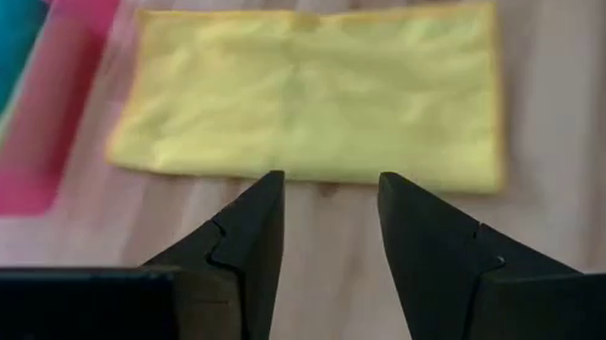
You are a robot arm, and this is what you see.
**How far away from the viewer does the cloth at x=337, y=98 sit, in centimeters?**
30.4

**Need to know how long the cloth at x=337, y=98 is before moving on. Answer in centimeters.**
30.4

